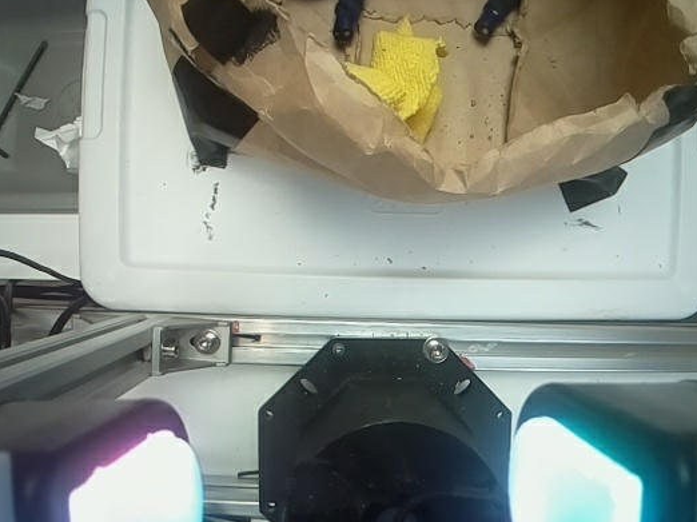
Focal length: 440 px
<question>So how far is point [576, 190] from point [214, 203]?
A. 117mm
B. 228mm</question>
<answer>B</answer>
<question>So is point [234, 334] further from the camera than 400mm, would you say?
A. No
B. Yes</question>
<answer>A</answer>
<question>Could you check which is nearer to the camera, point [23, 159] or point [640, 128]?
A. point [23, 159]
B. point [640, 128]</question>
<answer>B</answer>
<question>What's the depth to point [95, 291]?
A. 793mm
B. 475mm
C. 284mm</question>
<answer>C</answer>
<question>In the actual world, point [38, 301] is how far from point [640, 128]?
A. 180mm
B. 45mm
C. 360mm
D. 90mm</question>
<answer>C</answer>
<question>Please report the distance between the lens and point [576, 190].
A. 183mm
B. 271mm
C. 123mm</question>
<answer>B</answer>
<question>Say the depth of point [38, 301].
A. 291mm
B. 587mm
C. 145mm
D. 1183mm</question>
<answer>A</answer>
